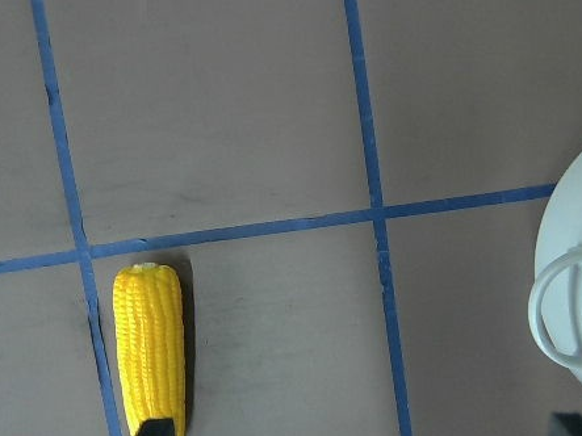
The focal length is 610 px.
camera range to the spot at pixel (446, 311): 19.1 in
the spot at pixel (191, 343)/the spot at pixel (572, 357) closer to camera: the spot at pixel (572, 357)
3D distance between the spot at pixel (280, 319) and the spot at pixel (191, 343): 3.0 in
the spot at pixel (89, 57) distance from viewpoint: 19.0 in
